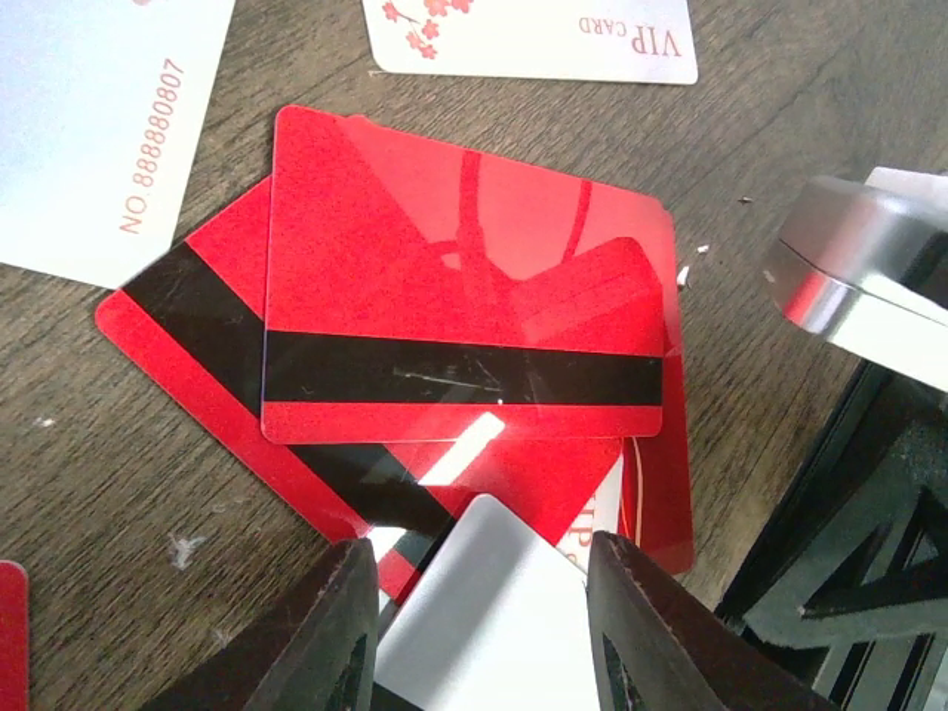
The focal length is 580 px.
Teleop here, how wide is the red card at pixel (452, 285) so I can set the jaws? 5.3 centimeters
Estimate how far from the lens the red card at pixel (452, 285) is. 10.7 centimeters
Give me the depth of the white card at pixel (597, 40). 12.7 centimeters
